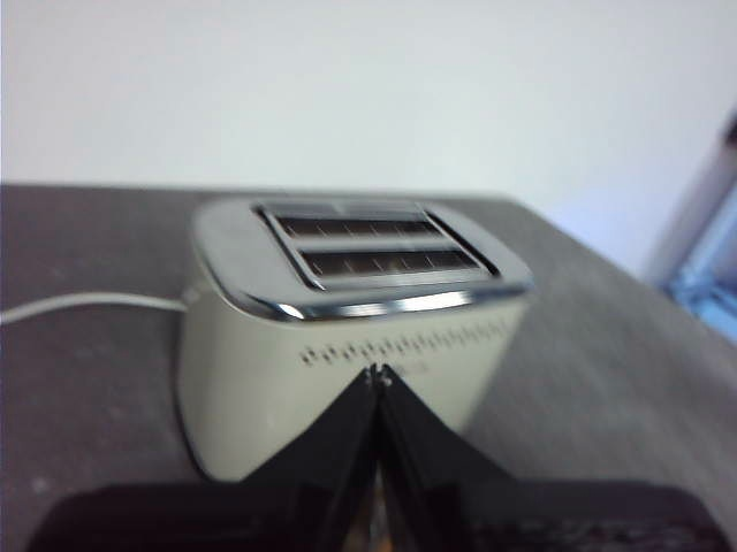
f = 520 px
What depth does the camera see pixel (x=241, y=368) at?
0.319 meters

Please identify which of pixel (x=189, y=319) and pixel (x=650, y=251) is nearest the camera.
Pixel (x=189, y=319)

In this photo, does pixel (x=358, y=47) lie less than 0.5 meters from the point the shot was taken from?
No

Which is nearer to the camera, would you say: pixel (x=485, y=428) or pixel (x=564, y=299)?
Pixel (x=485, y=428)

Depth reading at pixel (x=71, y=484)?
0.364 meters

